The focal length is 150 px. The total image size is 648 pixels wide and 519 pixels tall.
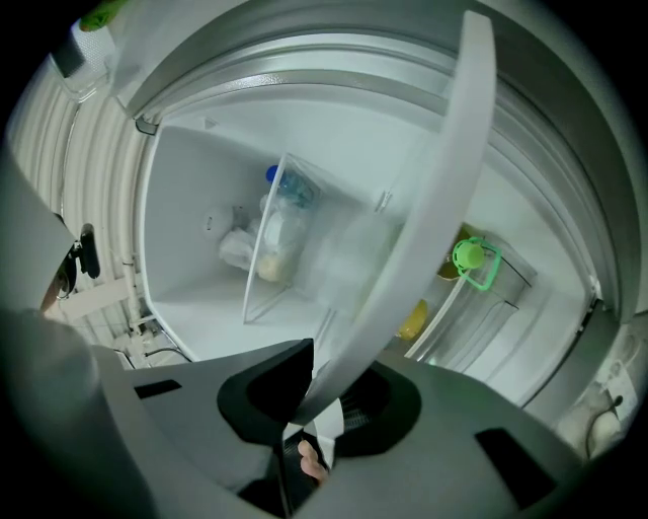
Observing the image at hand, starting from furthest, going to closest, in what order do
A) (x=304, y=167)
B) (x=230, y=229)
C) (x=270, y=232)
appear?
1. (x=230, y=229)
2. (x=270, y=232)
3. (x=304, y=167)

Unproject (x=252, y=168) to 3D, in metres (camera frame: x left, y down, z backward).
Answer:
(0.206, -0.269, -0.381)

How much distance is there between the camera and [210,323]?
0.328 m

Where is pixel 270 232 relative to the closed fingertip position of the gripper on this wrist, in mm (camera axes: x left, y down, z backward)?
(120, -123, -248)

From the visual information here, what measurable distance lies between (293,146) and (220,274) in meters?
0.444

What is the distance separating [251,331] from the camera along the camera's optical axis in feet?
1.210

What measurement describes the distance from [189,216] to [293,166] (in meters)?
0.269

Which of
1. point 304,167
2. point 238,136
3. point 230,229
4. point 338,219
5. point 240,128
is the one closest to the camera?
point 240,128

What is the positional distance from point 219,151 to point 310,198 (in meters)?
0.274

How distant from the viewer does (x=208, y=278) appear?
407 millimetres

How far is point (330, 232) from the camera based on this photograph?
53.2 cm

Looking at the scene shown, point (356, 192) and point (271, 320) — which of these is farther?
point (271, 320)

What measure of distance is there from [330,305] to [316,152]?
1.698ft

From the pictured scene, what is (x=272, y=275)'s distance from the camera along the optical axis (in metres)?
0.440

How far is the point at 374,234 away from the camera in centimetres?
49.2

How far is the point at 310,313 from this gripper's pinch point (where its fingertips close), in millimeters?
452

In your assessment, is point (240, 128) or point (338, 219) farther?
point (338, 219)

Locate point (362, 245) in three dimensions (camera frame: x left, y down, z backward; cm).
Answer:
(-13.5, -5.3, -51.0)

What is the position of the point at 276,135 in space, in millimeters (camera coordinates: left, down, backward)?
(62, -168, -165)

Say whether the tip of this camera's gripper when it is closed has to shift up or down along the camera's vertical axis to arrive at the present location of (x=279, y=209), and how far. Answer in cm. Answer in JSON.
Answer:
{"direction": "up", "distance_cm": 17.8}

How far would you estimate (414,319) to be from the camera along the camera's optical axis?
270mm

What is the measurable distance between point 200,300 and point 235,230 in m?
0.236

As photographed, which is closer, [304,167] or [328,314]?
[304,167]

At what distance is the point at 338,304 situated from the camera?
580 mm

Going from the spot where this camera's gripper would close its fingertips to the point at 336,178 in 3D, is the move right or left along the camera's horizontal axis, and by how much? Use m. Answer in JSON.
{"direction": "right", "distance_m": 0.035}

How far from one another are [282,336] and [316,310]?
18.5cm

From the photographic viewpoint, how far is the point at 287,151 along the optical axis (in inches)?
8.77
